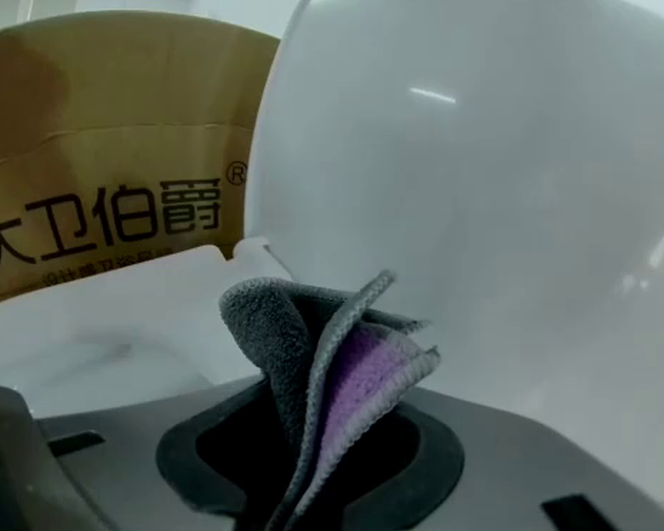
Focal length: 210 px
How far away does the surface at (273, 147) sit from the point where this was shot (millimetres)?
Approximately 154 millimetres.
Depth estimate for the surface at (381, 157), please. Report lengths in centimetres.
Estimated at 10.2 centimetres.
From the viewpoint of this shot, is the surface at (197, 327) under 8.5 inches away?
Yes.
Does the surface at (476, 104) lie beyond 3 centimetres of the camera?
Yes.
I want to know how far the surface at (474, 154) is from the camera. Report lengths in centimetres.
Around 7.3 centimetres.
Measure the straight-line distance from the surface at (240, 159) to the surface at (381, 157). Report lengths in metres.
Roughly 0.234 metres.
